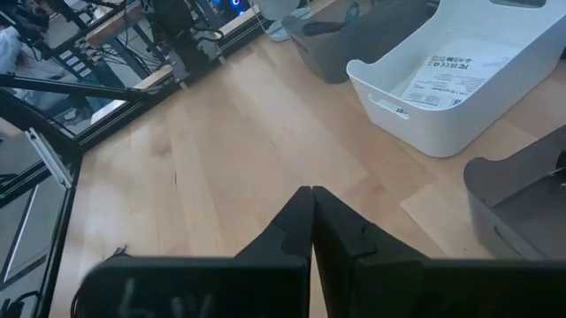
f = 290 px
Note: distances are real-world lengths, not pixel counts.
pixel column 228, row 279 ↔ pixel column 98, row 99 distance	72.8 cm.
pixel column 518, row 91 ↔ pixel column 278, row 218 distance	32.5 cm.
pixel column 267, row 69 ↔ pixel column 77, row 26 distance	178.3 cm.
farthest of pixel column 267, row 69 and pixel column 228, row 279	Pixel column 267, row 69.
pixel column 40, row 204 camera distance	60.2 cm.
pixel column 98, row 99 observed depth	62.6 cm.
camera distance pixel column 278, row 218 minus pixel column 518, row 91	-20.4 cm.
